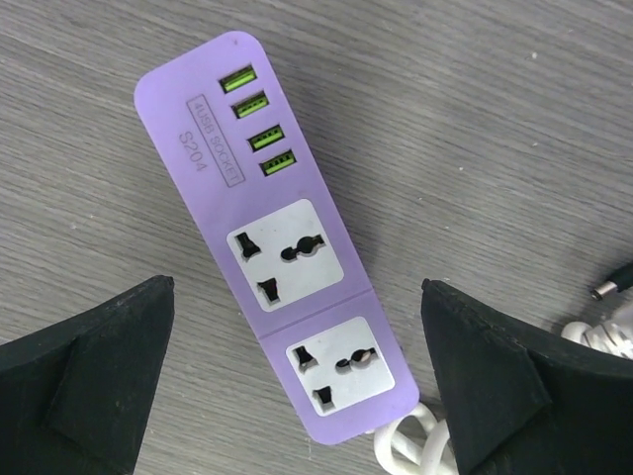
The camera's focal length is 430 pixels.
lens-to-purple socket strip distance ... 14.6 centimeters
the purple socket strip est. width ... 4.8 centimeters
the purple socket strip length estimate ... 15.7 centimeters
